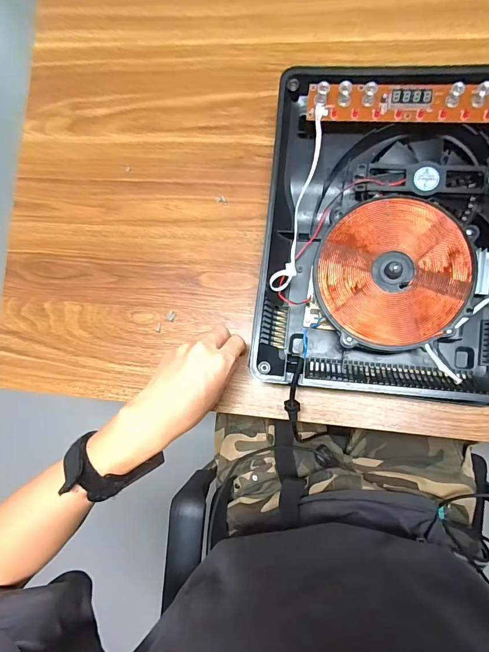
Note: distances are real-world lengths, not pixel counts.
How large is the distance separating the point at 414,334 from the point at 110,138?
0.456 m

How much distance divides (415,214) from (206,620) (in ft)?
1.377

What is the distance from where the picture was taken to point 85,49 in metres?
0.556

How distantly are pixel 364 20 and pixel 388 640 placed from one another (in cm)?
67.2

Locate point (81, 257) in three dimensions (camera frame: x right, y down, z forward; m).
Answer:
(-0.211, -0.084, 0.505)

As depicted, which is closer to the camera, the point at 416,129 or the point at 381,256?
the point at 381,256

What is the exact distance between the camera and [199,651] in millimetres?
218

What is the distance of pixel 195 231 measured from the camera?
0.486m

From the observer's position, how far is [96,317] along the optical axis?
1.590 ft

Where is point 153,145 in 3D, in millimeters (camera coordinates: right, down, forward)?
(-117, -226, 520)

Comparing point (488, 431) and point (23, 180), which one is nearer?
point (488, 431)

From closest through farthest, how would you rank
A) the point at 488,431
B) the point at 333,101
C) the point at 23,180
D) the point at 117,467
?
the point at 117,467
the point at 488,431
the point at 333,101
the point at 23,180

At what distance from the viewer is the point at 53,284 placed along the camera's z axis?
50.3cm

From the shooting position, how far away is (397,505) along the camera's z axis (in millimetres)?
487

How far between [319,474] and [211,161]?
46.5cm

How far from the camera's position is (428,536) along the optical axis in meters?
0.466

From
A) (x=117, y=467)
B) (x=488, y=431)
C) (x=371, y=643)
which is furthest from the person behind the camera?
(x=488, y=431)

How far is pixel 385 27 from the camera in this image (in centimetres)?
52.3

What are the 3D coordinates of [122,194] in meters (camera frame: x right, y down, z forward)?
(-0.157, -0.163, 0.512)

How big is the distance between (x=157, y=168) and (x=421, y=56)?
1.162ft

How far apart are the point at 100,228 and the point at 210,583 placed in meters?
0.441

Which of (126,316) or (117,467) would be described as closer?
(117,467)

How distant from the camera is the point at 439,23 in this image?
0.514 metres
